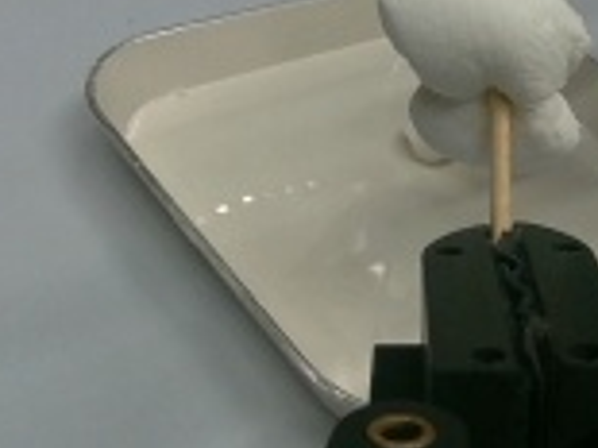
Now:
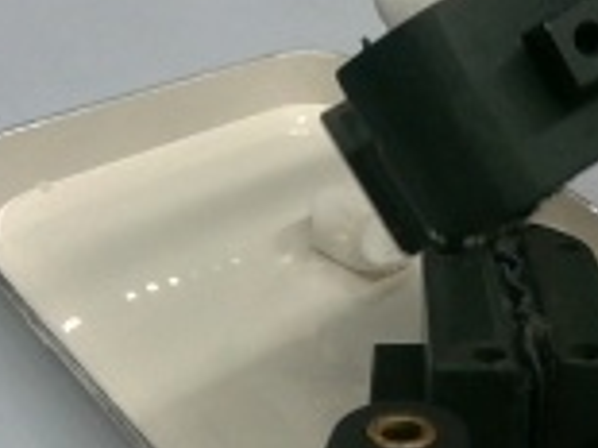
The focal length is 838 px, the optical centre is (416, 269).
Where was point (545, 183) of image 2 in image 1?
moved
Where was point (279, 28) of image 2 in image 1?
out of view
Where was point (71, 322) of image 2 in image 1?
[212, 221]
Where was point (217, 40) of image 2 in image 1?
out of view
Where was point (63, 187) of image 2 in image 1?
[201, 92]
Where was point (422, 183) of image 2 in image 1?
moved
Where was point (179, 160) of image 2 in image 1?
[310, 75]
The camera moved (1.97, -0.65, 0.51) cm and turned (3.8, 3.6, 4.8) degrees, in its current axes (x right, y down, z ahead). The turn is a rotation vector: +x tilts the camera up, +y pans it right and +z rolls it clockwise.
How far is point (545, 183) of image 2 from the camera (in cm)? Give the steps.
In image 1: it moved, so can't triangulate
Estimated depth ≈ 8.3 cm
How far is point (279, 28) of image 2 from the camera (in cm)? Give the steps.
In image 1: out of view, so can't triangulate
Estimated depth ≈ 34.6 cm
